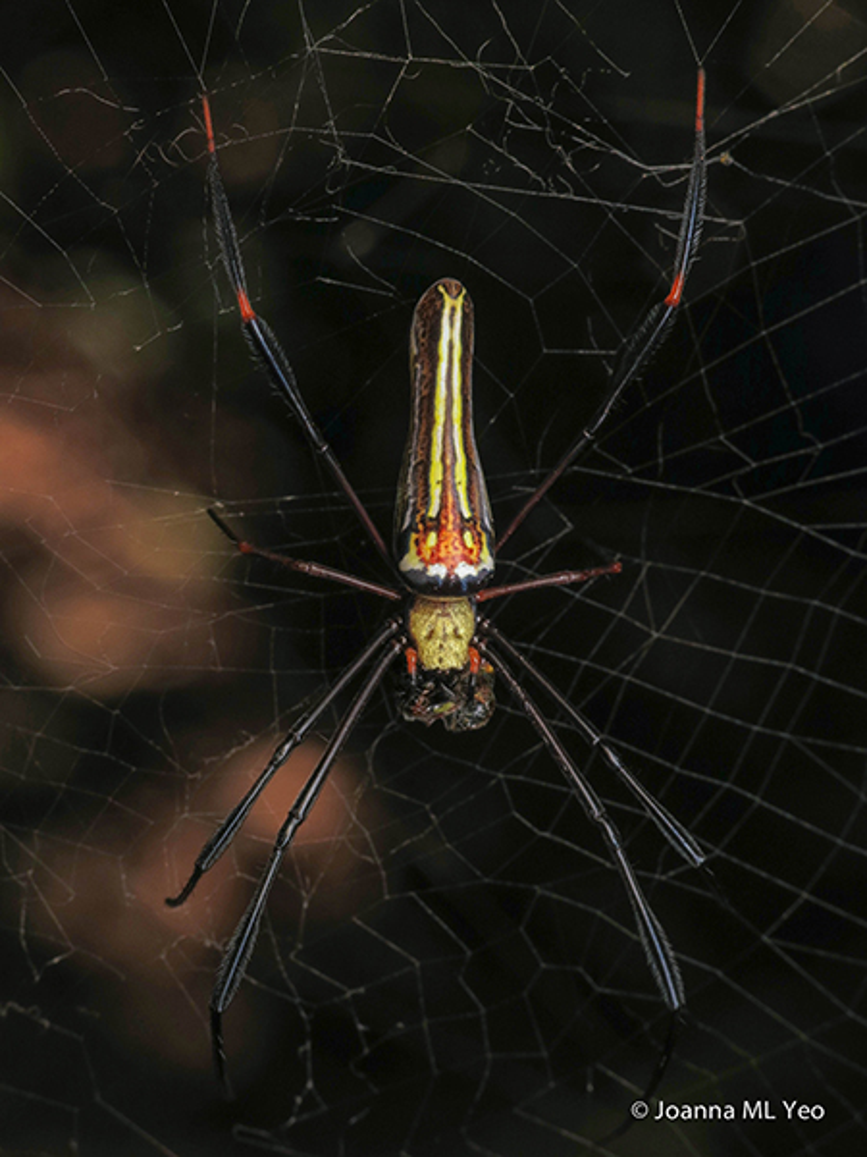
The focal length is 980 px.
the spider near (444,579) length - 13.0 cm
